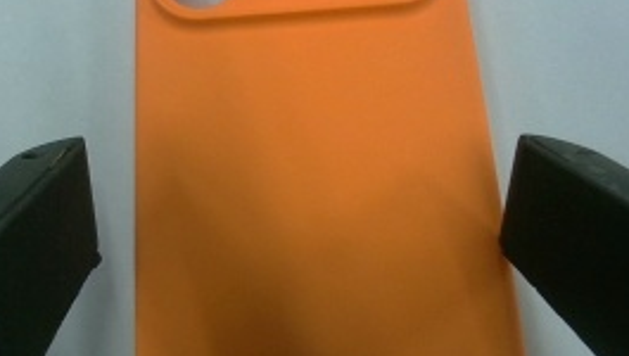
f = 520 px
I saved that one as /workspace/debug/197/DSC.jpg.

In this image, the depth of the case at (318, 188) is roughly 0.106 m.
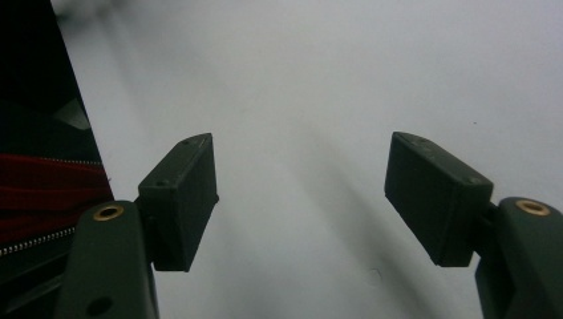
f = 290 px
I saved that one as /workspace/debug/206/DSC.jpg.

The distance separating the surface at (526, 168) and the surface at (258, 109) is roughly 0.143 m.
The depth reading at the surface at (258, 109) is 0.188 m.
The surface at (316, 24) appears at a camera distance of 0.207 m.
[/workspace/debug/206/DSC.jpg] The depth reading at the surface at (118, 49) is 0.272 m.
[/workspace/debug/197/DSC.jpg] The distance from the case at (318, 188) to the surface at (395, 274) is 0.022 m.
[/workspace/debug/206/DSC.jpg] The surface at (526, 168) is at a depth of 0.127 m.
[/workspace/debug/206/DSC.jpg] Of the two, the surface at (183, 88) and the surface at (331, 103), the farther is the surface at (183, 88).
